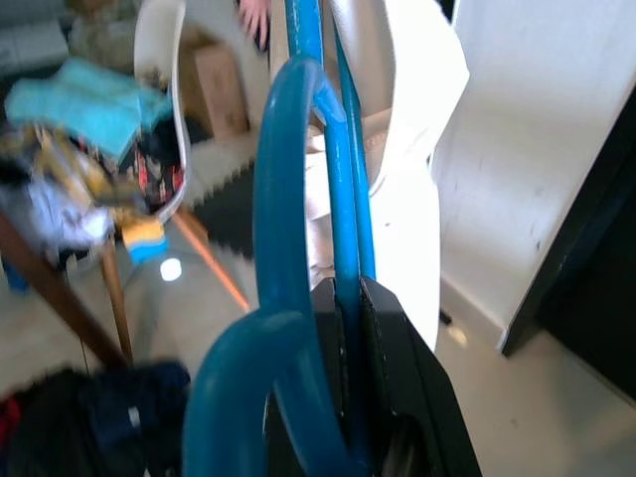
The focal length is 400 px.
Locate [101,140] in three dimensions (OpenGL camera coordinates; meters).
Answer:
(-0.425, 0.179, -0.788)

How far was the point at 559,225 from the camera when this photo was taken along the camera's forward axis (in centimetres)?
73.8

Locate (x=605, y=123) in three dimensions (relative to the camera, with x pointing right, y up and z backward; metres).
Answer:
(0.434, 0.162, -0.602)

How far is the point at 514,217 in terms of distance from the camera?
0.821 meters

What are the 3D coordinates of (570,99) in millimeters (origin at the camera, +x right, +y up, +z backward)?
(399, 208, -630)

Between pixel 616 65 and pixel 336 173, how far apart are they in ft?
2.144

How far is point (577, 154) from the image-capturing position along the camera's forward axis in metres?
0.655

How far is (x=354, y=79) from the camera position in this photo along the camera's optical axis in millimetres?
119

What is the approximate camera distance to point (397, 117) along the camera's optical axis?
0.121 metres

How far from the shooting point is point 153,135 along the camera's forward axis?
2.752 feet

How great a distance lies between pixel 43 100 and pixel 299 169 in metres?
0.927

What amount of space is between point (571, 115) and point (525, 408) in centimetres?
63.3

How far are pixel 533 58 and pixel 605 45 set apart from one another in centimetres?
10.6

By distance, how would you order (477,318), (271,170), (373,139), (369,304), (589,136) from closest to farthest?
(271,170), (369,304), (373,139), (589,136), (477,318)

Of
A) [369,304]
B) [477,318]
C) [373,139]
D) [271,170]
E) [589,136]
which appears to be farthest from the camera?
[477,318]

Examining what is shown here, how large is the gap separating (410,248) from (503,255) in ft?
2.733

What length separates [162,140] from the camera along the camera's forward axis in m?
0.848

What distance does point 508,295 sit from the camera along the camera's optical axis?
0.933 metres

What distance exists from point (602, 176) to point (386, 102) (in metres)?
0.728

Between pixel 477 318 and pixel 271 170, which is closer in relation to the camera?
pixel 271 170

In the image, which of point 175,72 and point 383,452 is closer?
point 383,452

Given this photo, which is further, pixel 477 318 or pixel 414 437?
pixel 477 318

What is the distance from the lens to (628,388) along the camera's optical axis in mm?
892
